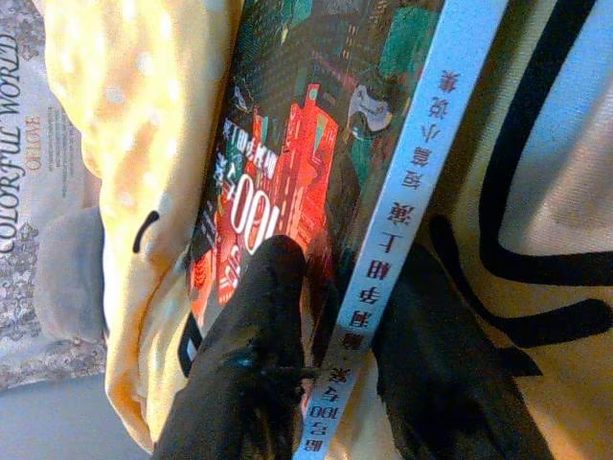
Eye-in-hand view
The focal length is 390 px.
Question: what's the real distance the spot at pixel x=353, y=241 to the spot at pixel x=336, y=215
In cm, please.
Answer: 1.4

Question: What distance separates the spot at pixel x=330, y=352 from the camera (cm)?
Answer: 8.0

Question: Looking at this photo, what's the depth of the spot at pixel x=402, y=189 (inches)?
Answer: 2.7

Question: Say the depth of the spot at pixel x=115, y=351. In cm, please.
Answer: 22.7

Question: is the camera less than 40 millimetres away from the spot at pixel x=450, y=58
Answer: no

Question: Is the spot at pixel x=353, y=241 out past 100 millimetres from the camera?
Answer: no

